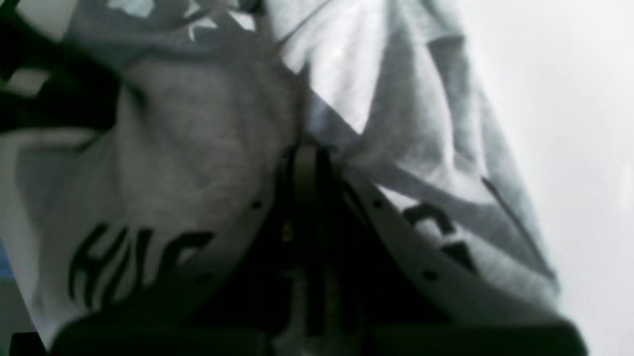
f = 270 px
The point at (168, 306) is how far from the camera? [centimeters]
5.1 cm
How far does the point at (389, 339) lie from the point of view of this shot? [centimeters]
4.0 cm
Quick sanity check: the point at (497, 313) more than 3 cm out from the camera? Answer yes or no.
yes
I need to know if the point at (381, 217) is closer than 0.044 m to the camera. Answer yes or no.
no
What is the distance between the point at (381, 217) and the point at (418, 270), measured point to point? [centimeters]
2.0 cm
